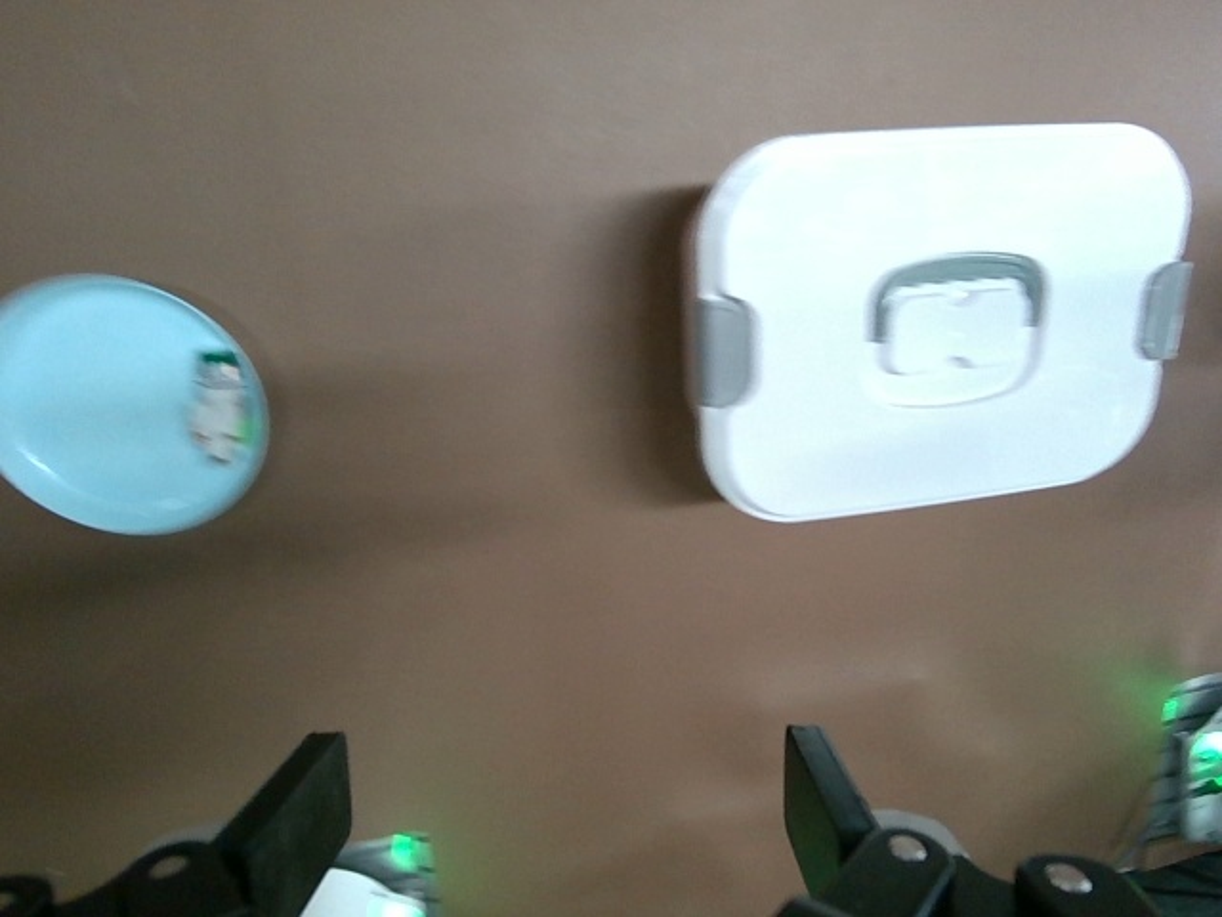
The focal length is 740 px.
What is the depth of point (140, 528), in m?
0.547
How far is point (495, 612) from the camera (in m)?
0.643
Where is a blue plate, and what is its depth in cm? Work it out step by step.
Location: (134, 405)
Edges: (133, 281), (133, 533)
Size in the image = 533 − 281 = 252 px
Physical size ≈ 18.4 cm
Depth = focal length × physical size ÷ size in the image = 740 × 18.4 ÷ 252 = 54.0 cm
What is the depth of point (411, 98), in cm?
50.9
